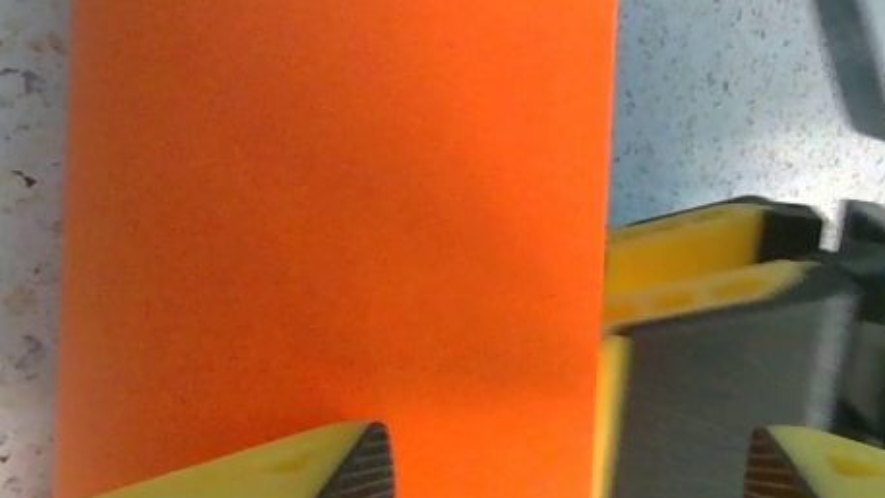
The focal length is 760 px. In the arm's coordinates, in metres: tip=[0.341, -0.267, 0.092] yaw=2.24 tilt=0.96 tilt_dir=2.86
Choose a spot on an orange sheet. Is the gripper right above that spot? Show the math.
Orange sheet: at (345, 51)
Going straight down, the gripper lands at: (466, 431)
Gap right in the image: about -0.018 m
Gap up in the image: about 0.051 m
Image right, in the arm's axes = (cos(yaw), sin(yaw)) = (cos(2.24), sin(2.24)) = (-0.620, 0.784)
Image up, in the arm's axes = (-sin(yaw), cos(yaw)) = (-0.784, -0.620)
Move = gap right * image right + gap up * image up = -0.018 * (-0.620, 0.784) + 0.051 * (-0.784, -0.620) = (-0.029, -0.046) m
Target = tip + move = (0.341, -0.267) + (-0.029, -0.046) = (0.312, -0.313) m
Length of the move = sqrt((-0.029)^2 + (-0.046)^2) = 0.054 m
Lined up (within 0.02 m)? 0.054 >= 0.02, so no
